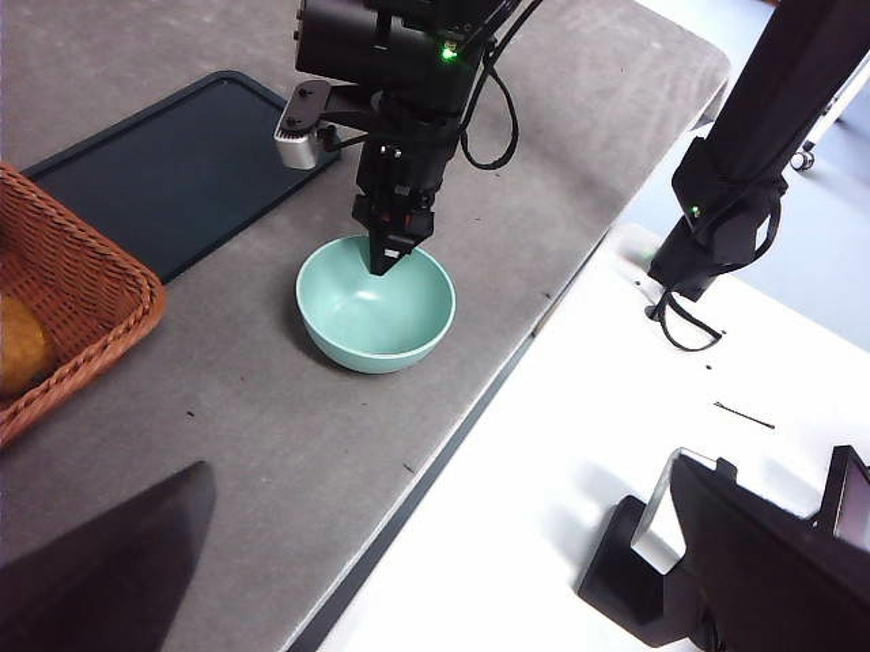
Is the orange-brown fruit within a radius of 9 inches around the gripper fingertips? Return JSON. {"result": false}
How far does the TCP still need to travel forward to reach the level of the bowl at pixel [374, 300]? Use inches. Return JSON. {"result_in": 15.2}
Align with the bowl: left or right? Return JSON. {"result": "left"}
